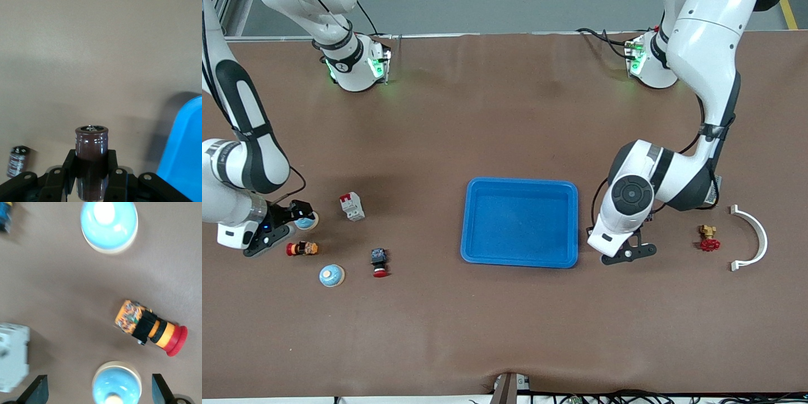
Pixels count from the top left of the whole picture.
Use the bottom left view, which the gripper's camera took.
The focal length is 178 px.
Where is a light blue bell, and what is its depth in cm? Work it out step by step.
Pixel: (116, 386)
Edges: (91, 388), (141, 388)
Size in the image = 141 - 91 = 50 px
Physical size ~ 6.1 cm
Distance from the camera = focal length * physical size / size in the image = 178 * 6.1 / 50 = 21.7 cm
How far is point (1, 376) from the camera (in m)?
0.201
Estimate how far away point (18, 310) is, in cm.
24.0
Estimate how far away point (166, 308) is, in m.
0.213
